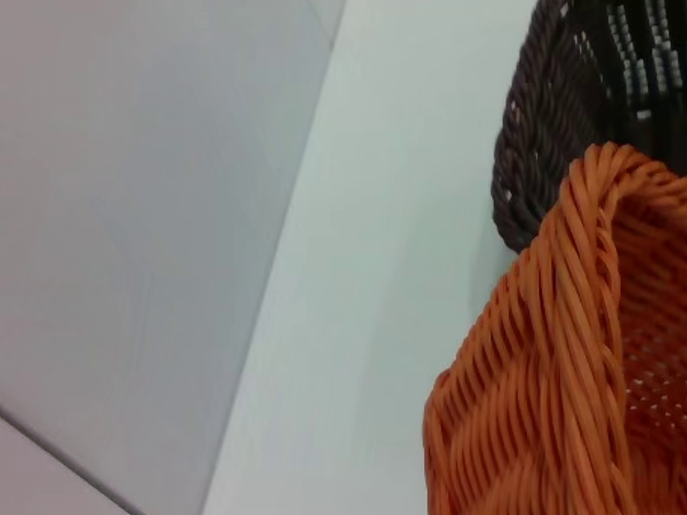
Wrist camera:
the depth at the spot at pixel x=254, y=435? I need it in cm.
Approx. 59.6 cm.
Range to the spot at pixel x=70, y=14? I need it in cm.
Approx. 49.8 cm.
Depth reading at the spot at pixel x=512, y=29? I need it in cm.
Approx. 72.8 cm.
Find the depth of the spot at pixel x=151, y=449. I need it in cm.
Approx. 54.0 cm.
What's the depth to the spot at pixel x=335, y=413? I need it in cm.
Approx. 58.1 cm.
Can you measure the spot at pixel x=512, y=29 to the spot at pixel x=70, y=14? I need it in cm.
Approx. 36.6 cm.
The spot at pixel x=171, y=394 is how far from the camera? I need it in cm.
Approx. 56.0 cm.
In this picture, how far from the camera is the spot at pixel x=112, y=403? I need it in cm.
Approx. 51.2 cm.
